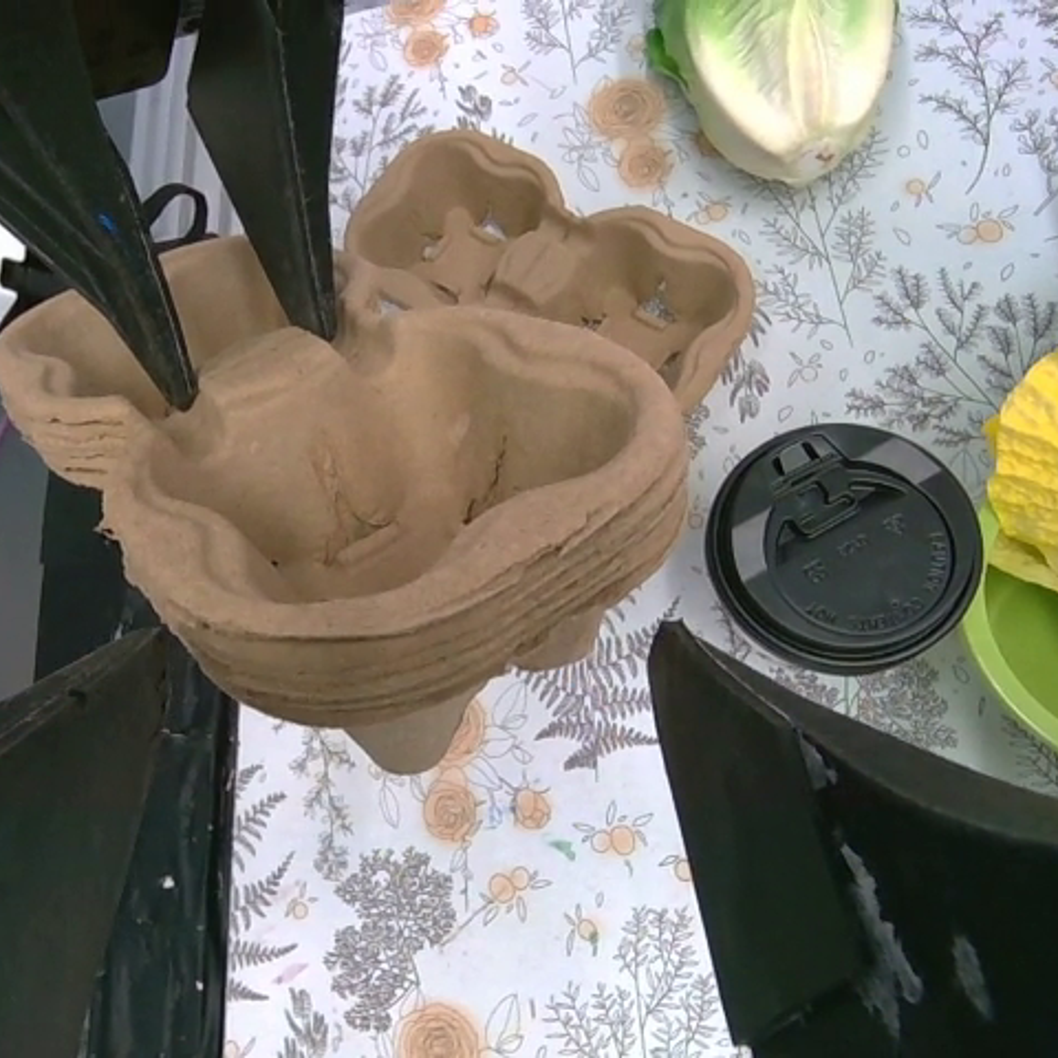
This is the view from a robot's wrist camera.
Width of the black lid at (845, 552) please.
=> 88 millimetres, roughly.
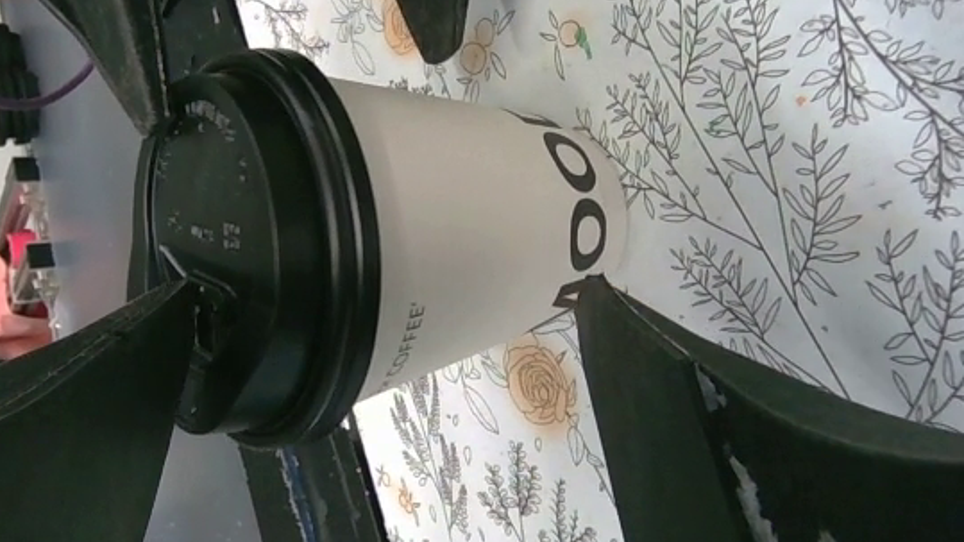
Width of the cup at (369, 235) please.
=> 76 millimetres, roughly.
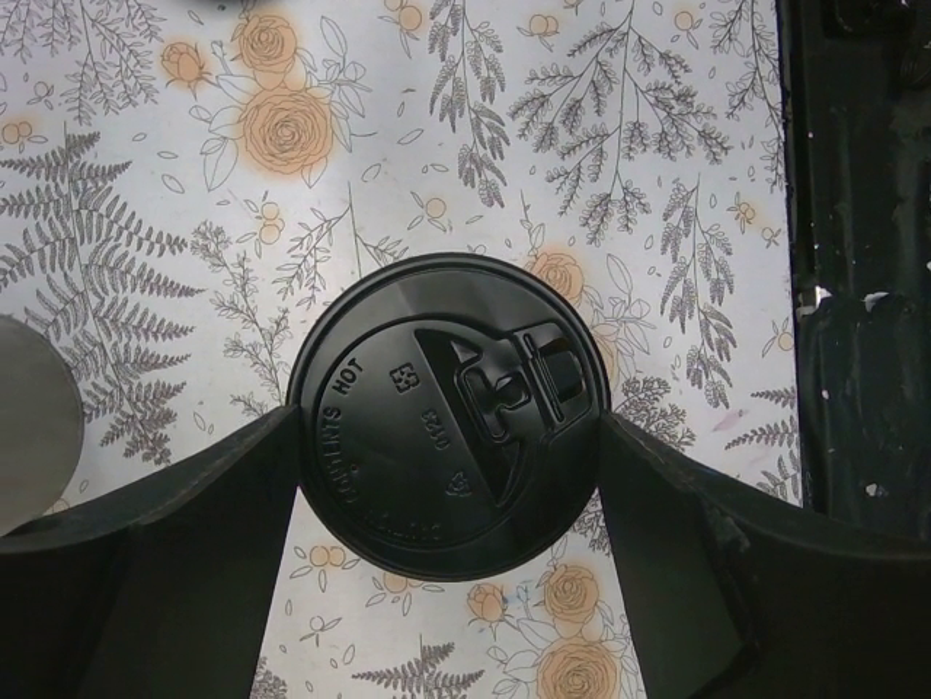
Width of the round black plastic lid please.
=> 80 millimetres, roughly.
